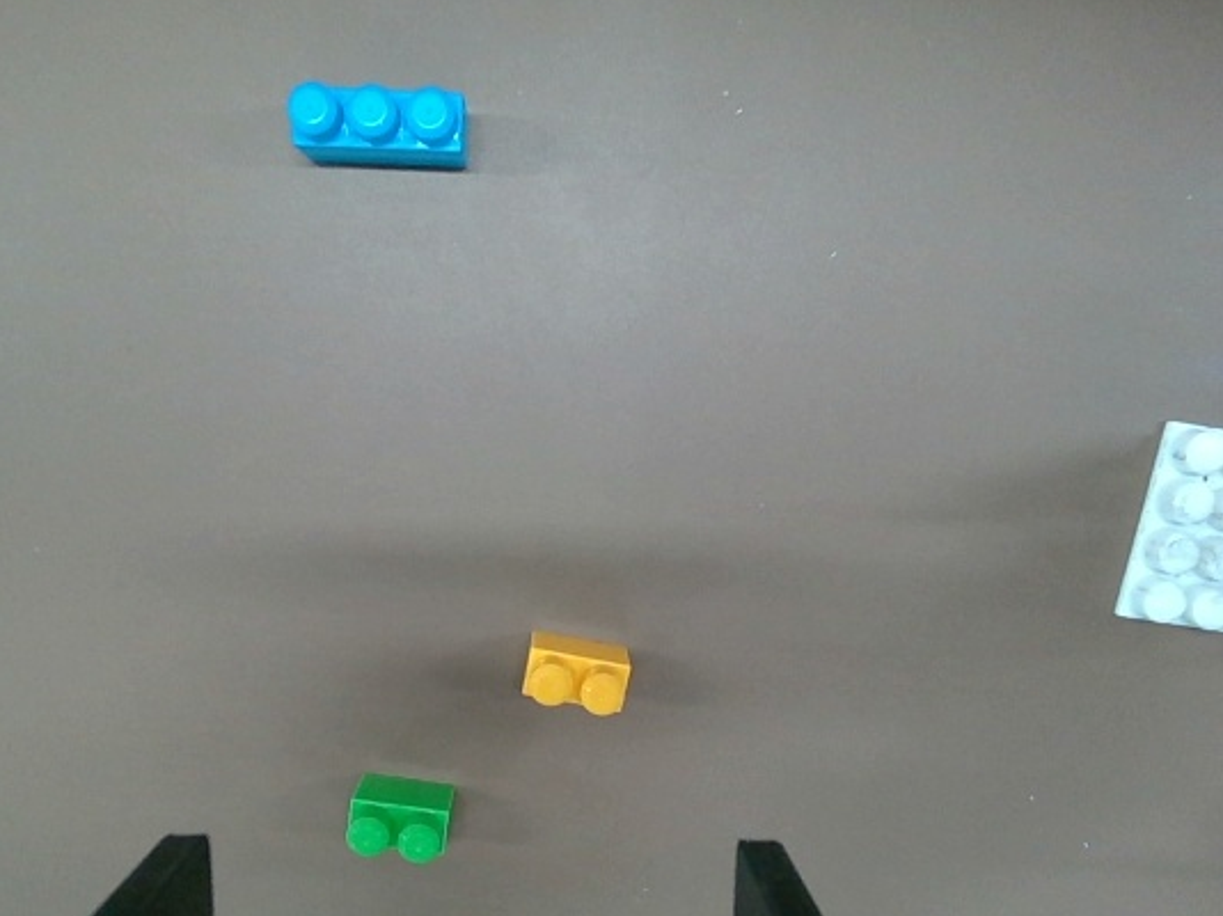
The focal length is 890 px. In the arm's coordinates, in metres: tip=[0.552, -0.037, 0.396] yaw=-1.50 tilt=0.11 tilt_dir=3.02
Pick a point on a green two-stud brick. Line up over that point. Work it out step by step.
Green two-stud brick: at (397, 811)
Spot straight below the gripper: (531, 494)
Error right in the picture ≈ -0.087 m
Error up in the picture ≈ -0.192 m
Picture right, in the arm's axes = (cos(yaw), sin(yaw)) = (cos(-1.50), sin(-1.50)) = (0.071, -0.997)
Picture up, in the arm's axes = (-sin(yaw), cos(yaw)) = (0.997, 0.071)
Move = error right * picture right + error up * picture up = -0.087 * (0.071, -0.997) + (-0.192) * (0.997, 0.071) = (-0.198, 0.073) m
Target = tip + move = (0.552, -0.037) + (-0.198, 0.073) = (0.354, 0.036) m
Distance to move = sqrt((-0.198)^2 + 0.073^2) = 0.211 m
Lined up before the move (within 0.02 m)? 0.211 >= 0.02, so no
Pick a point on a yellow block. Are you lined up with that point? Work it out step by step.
Yellow block: at (569, 672)
Spot straight below the gripper: (531, 494)
Error right in the picture ≈ 0.022 m
Error up in the picture ≈ -0.102 m
Picture right, in the arm's axes = (cos(yaw), sin(yaw)) = (cos(-1.50), sin(-1.50)) = (0.071, -0.997)
Picture up, in the arm's axes = (-sin(yaw), cos(yaw)) = (0.997, 0.071)
Move = error right * picture right + error up * picture up = 0.022 * (0.071, -0.997) + (-0.102) * (0.997, 0.071) = (-0.100, -0.029) m
Target = tip + move = (0.552, -0.037) + (-0.100, -0.029) = (0.452, -0.066) m
Distance to move = sqrt((-0.100)^2 + (-0.029)^2) = 0.104 m
Lined up (within 0.02 m)? 0.104 >= 0.02, so no
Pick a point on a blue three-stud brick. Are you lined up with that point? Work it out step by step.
Blue three-stud brick: at (346, 124)
Spot straight below the gripper: (531, 494)
Error right in the picture ≈ -0.096 m
Error up in the picture ≈ 0.213 m
Picture right, in the arm's axes = (cos(yaw), sin(yaw)) = (cos(-1.50), sin(-1.50)) = (0.071, -0.997)
Picture up, in the arm's axes = (-sin(yaw), cos(yaw)) = (0.997, 0.071)
Move = error right * picture right + error up * picture up = -0.096 * (0.071, -0.997) + 0.213 * (0.997, 0.071) = (0.206, 0.111) m
Target = tip + move = (0.552, -0.037) + (0.206, 0.111) = (0.758, 0.074) m
Distance to move = sqrt(0.206^2 + 0.111^2) = 0.234 m
Lined up (within 0.02 m)? 0.234 >= 0.02, so no
